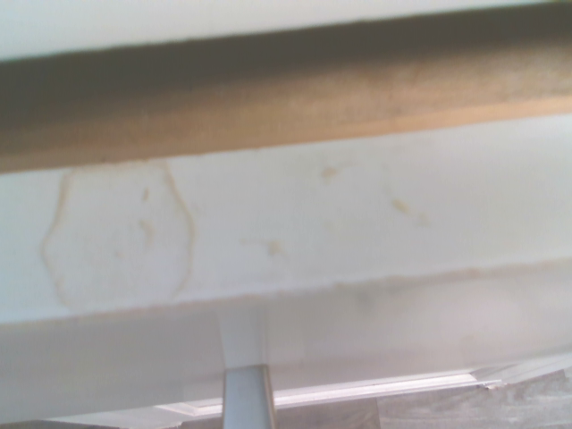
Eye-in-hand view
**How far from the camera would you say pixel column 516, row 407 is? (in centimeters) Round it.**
83 cm

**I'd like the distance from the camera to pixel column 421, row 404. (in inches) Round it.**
33 in

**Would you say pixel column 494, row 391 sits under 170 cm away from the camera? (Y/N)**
Y

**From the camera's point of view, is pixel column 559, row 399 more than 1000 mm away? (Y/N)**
N

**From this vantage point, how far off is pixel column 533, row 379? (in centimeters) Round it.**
85 cm

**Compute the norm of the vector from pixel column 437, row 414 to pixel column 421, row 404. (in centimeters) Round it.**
3 cm

